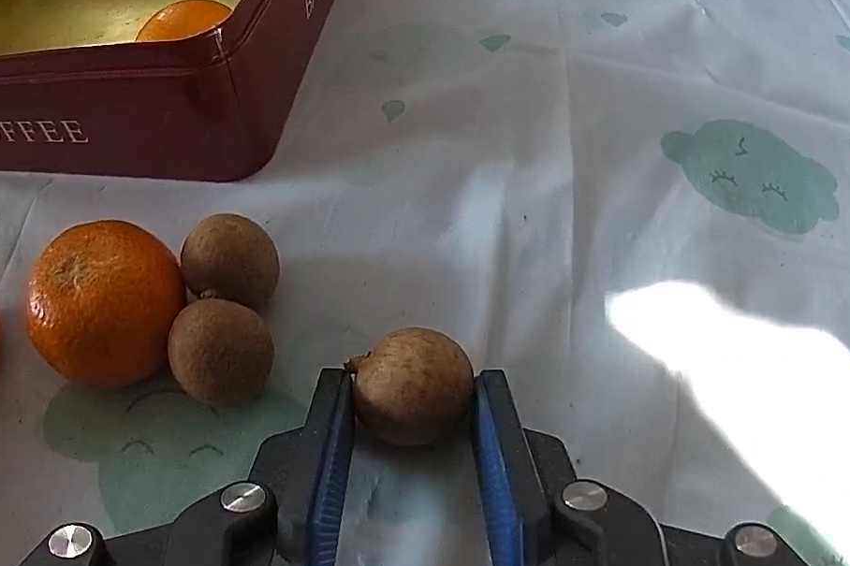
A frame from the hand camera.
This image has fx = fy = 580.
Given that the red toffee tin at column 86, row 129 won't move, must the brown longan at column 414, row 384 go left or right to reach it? left
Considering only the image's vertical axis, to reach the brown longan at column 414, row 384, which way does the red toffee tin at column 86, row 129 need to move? down
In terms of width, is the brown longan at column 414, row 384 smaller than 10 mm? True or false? false
